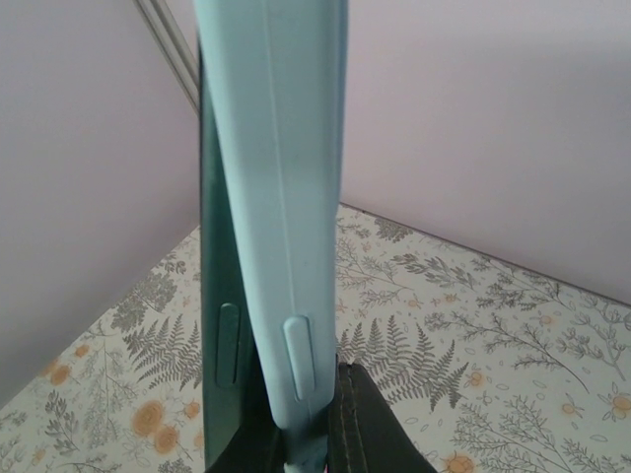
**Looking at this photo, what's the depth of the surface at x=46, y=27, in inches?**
roughly 20.0 in

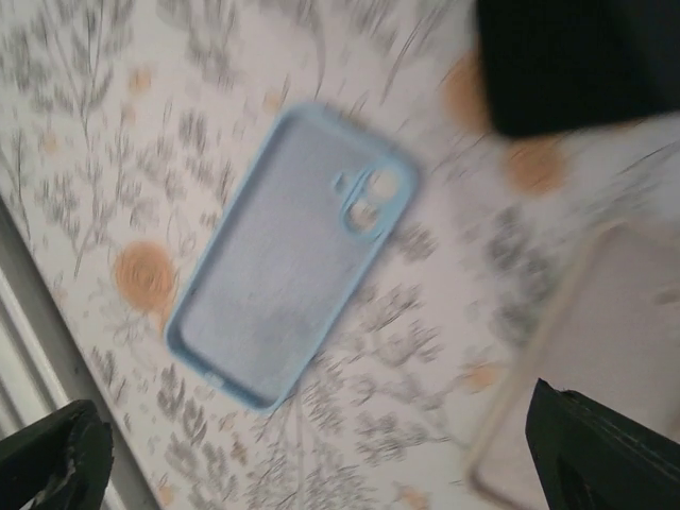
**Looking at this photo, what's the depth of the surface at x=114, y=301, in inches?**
roughly 10.3 in

